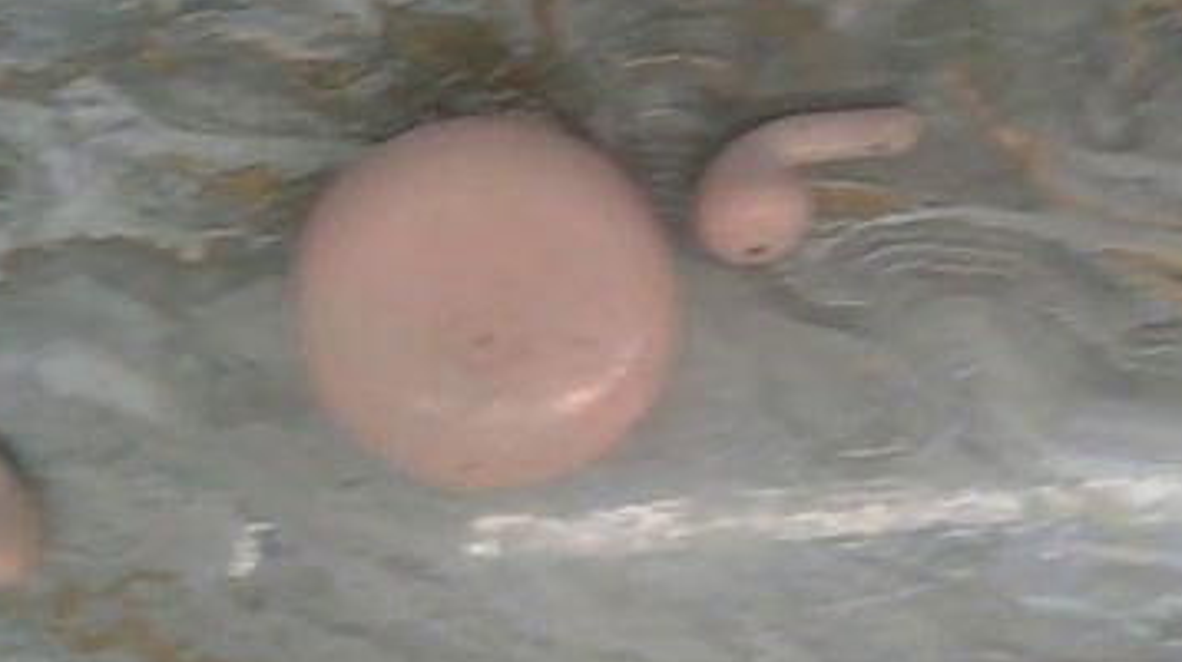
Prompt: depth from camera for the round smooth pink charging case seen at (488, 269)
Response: Roughly 16.2 centimetres.

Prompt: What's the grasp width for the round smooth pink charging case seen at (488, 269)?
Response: Roughly 4.8 centimetres.

